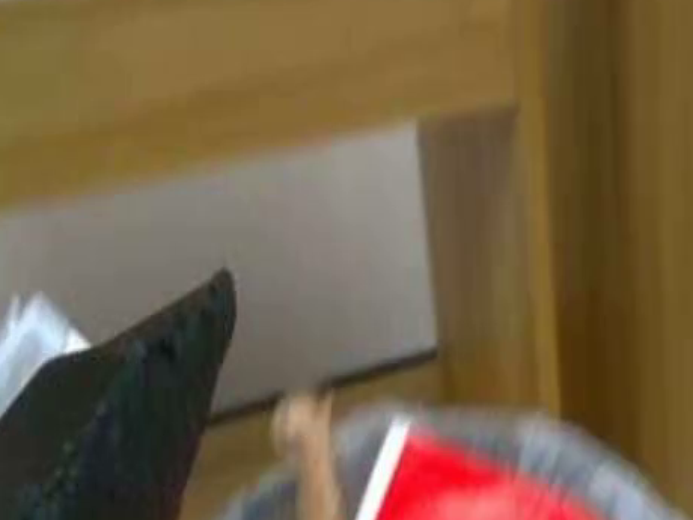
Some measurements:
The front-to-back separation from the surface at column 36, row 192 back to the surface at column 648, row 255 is 3.0 inches.
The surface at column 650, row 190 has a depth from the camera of 20.1 inches.
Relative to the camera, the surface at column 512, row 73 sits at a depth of 18.7 inches.
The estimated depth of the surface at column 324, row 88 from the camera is 18.2 inches.
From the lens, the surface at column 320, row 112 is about 18.2 inches away.
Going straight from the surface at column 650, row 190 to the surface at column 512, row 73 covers 5.1 inches.
